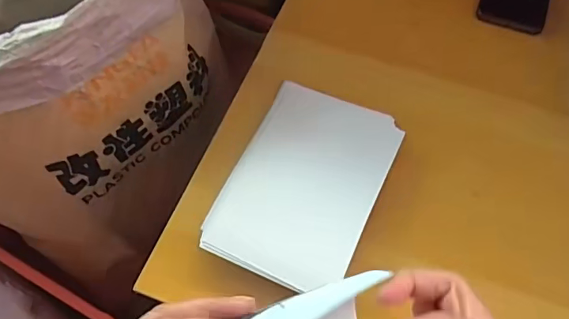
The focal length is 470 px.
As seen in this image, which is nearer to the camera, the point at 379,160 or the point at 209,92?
the point at 379,160

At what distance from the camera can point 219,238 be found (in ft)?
1.344

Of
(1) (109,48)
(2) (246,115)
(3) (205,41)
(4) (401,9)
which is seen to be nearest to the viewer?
(1) (109,48)

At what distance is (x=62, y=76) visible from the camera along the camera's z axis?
449mm

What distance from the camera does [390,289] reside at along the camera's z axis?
26.2 cm

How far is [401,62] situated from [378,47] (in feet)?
0.111

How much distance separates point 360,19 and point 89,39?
1.014 feet

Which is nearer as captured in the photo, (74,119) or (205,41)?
(74,119)

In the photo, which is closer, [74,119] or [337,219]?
[337,219]

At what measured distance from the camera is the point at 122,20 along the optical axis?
0.451 meters

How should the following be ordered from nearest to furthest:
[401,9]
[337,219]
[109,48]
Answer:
[337,219]
[109,48]
[401,9]

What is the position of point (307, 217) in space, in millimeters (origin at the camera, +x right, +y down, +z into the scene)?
(20, 52, 422)

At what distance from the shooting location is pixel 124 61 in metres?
0.487

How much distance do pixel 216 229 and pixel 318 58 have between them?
10.36 inches

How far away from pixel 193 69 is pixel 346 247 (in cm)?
29.7

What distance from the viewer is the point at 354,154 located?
0.445m

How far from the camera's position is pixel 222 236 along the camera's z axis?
0.411m

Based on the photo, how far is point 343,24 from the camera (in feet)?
1.875

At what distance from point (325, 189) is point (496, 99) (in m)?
0.228

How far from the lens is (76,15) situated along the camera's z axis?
0.412 meters

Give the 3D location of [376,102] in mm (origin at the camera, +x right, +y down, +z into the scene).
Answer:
(110, -68, 562)

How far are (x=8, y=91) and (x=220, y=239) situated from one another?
24.3 centimetres

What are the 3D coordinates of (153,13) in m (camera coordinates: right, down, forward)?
(-0.131, -0.147, 0.472)
